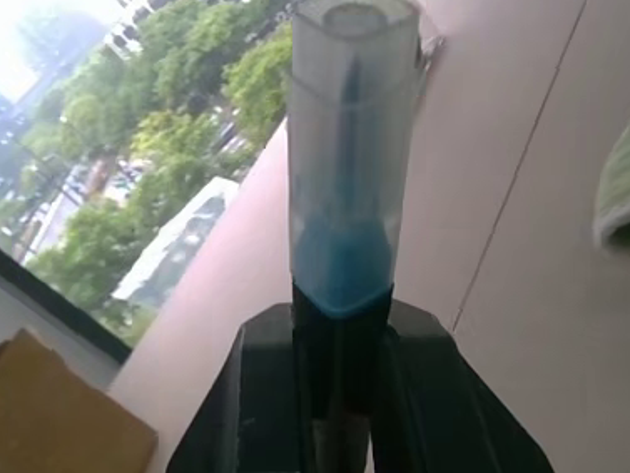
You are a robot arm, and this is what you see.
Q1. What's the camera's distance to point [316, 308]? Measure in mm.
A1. 78 mm.

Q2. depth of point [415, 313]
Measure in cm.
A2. 8.4 cm or so.

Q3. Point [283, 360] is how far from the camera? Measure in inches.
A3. Roughly 3.0 in from the viewpoint.

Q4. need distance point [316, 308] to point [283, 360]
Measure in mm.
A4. roughly 7 mm

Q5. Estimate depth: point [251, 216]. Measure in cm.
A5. The depth is 76.0 cm.

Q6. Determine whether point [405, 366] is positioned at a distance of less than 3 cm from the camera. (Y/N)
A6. N

